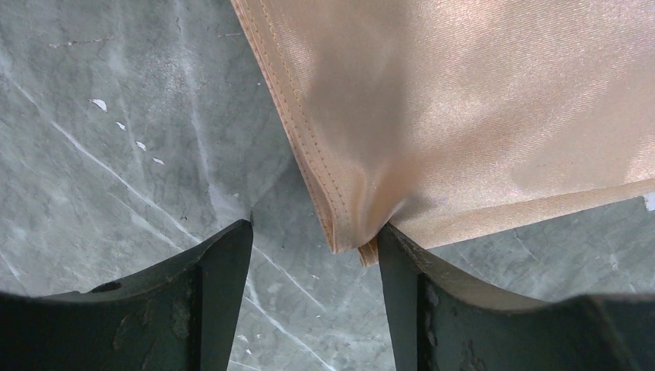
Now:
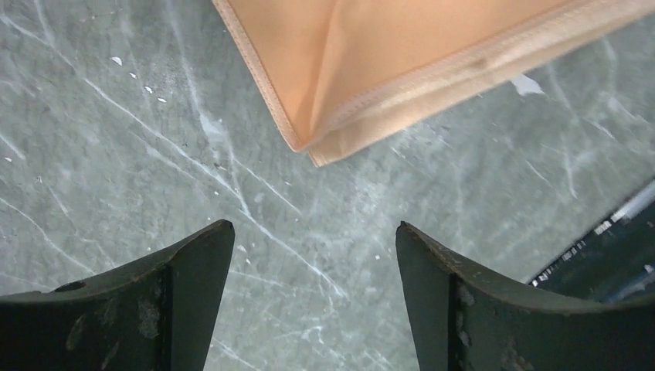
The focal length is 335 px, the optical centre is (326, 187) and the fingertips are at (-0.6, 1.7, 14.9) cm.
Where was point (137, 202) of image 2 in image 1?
[114, 274]
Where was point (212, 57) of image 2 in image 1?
[235, 116]
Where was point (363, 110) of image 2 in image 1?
[429, 211]
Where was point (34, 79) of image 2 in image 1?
out of view
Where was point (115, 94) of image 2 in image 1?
[94, 146]
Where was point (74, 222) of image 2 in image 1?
[27, 288]
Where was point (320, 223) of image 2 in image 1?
[347, 323]
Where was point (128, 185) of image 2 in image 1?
[103, 254]
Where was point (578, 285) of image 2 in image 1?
out of view
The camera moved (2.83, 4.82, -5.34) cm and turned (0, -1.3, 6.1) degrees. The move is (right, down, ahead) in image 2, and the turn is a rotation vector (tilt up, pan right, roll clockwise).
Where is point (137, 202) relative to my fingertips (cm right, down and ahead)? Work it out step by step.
In image 1: (114, 274)
Lens distortion: small
With the camera's turn undone = (114, 274) rotated by (0, 1.3, -6.1) degrees = (135, 294)
Disparity in y = 294 − 202 = 92 px
Pixels from centre = 294 − 187 = 107 px
Depth = (focal length × move down − pixels from centre × move ahead) / disparity = (335 × 4.82 − 107 × (-5.34)) / 92 = (1614.7 − (-571.38)) / 92 = 2186.08 / 92 = 23.8 cm
Right of the camera = (x − centre x) × depth / focal length = (137 − 326) × 23.8 / 335 = -13.4 cm
Down from the camera = (y − centre y) × depth / focal length = (202 − 187) × 23.8 / 335 = 1.1 cm
Offset = (right, down, depth) − fingertips = (-13.4, 1.1, 23.8) − (-0.6, 1.7, 14.9) = (-12.8, -0.6, 8.9) cm
Is that point where the fingertips would close? no
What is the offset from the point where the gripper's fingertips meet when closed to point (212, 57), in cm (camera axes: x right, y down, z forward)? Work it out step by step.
In image 1: (235, 116)
Lens distortion: small
With the camera's turn undone = (235, 116) rotated by (0, 1.3, -6.1) degrees = (236, 126)
Disparity in y = 126 − 57 = 69 px
Pixels from centre = 126 − 187 = -61 px
Depth = (focal length × move down − pixels from centre × move ahead) / disparity = (335 × 4.82 − (-61) × (-5.34)) / 69 = (1614.7 − 325.74) / 69 = 1288.96 / 69 = 18.7 cm
Right of the camera = (x − centre x) × depth / focal length = (212 − 326) × 18.7 / 335 = -6.4 cm
Down from the camera = (y − centre y) × depth / focal length = (57 − 187) × 18.7 / 335 = -7.3 cm
Offset = (right, down, depth) − fingertips = (-6.4, -7.3, 18.7) − (-0.6, 1.7, 14.9) = (-5.8, -9.0, 3.8) cm
Is that point where the fingertips would close? no
